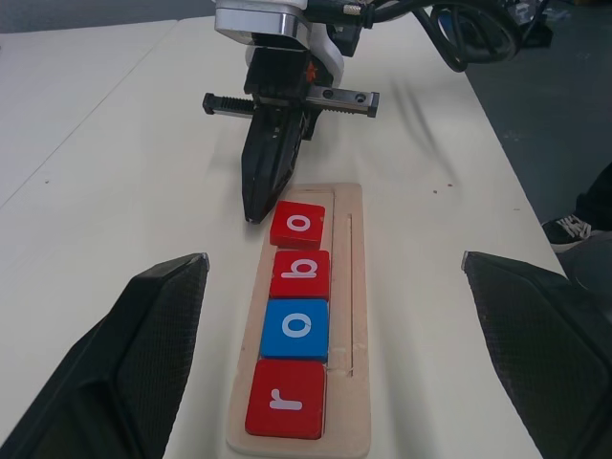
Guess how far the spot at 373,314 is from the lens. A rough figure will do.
Around 8 inches.

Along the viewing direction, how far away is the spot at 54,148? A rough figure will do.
Around 14 inches.

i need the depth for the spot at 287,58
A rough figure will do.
Around 9 inches.

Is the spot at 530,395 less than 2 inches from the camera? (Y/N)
N.

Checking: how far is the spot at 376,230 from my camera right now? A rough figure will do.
Around 9 inches.

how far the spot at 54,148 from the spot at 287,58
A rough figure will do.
Around 10 inches.

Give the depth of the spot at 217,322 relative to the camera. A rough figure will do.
Around 8 inches.

